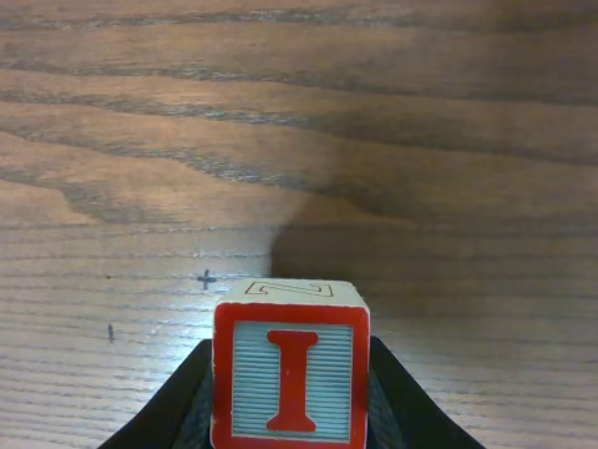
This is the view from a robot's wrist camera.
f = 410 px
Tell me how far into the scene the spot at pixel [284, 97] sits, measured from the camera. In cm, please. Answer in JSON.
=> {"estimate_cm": 11.8}
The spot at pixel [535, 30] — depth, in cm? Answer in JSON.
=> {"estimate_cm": 10.8}
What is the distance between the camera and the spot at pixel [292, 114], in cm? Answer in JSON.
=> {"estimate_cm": 11.8}
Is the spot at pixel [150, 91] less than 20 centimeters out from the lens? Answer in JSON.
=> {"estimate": true}
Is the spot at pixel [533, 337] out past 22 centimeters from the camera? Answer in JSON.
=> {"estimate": false}
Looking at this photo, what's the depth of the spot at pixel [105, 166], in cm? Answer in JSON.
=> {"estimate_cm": 12.7}
